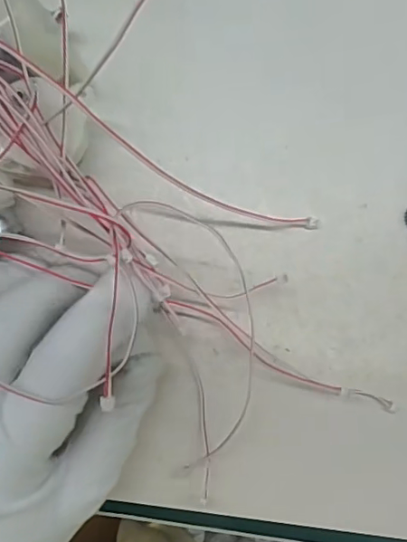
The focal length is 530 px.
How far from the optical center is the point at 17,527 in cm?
17.6

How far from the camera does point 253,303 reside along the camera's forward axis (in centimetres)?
23.0

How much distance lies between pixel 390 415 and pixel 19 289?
0.536ft

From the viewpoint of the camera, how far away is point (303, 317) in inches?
9.10

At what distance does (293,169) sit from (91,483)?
0.153 m

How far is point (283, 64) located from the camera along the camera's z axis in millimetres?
239

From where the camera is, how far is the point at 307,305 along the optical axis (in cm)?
23.1

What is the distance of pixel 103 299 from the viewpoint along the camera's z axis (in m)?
0.188

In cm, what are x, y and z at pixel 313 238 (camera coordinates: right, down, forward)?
(4.8, -1.3, 23.2)

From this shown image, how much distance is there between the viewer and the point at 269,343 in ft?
0.749

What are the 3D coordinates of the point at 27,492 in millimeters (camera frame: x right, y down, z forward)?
(-59, 76, 177)

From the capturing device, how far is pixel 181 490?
222 mm

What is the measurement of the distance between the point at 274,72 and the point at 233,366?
0.127 m

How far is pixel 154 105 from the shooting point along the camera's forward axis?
0.765ft

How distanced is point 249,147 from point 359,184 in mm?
50

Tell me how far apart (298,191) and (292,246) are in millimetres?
24

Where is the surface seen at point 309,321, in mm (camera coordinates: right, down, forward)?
(47, 23, 231)

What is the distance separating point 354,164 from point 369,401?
4.10 inches
